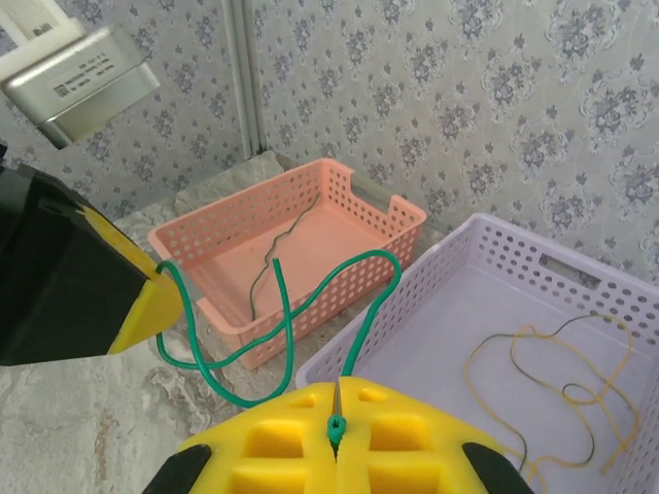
[request] Is the point at (x=336, y=107) farther from the camera than the point at (x=173, y=371), or is it the other way around?
[reply] The point at (x=336, y=107).
[request] Which of the point at (x=37, y=438) and the point at (x=366, y=174) is at the greater distance from the camera?
[reply] The point at (x=366, y=174).
[request] Please determine how far apart the point at (x=461, y=212) and the point at (x=37, y=438) are.
[reply] 58.1 centimetres.
